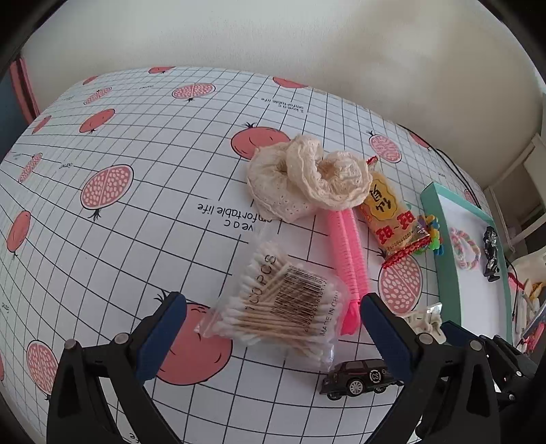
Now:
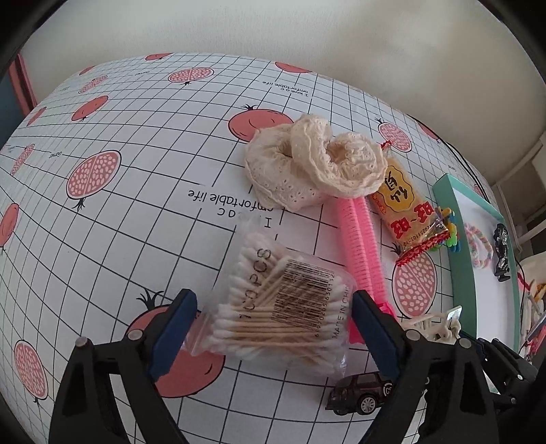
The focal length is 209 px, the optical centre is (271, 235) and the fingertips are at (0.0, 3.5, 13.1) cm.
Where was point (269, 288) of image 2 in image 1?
[272, 287]
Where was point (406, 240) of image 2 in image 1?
[390, 246]
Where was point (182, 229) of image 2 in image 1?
[193, 238]
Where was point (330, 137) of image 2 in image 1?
[322, 155]
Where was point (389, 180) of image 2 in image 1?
[374, 192]
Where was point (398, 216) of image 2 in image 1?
[382, 224]
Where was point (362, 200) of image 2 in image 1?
[349, 211]
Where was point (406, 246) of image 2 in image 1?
[390, 250]
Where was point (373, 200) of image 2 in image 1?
[360, 210]
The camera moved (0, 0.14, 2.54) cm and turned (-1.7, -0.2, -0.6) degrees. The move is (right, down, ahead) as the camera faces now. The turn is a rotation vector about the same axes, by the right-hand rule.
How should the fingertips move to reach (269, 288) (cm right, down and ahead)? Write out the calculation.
Match in image 1: (272, 287)
Lens distortion: small
Without the rotation = (272, 287) rotated by (1.7, 0.2, 0.6) degrees = (272, 280)
Disparity in y = 280 - 288 = -8 px, too small to triangulate
Estimated depth ≈ 11.0 cm
Right of the camera = (x - centre x) * depth / focal length = (269 - 271) * 11.0 / 209 = -0.1 cm
Down from the camera = (y - centre y) * depth / focal length = (288 - 235) * 11.0 / 209 = 2.8 cm
From the fingertips = (right, down, depth) - fingertips = (-0.1, 2.8, 11.0) - (0.0, 3.5, 13.1) = (-0.1, -0.7, -2.1) cm
Between the fingers? maybe
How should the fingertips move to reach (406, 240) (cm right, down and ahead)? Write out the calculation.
Match in image 1: (390, 246)
Lens distortion: too large to triangulate
Estimated depth ≈ 14.2 cm
Right of the camera ≈ 10.8 cm
Down from the camera ≈ 0.5 cm
From the fingertips = (right, down, depth) - fingertips = (10.8, 0.5, 14.2) - (0.0, 3.5, 13.1) = (10.8, -3.0, 1.1) cm
Between the fingers? no
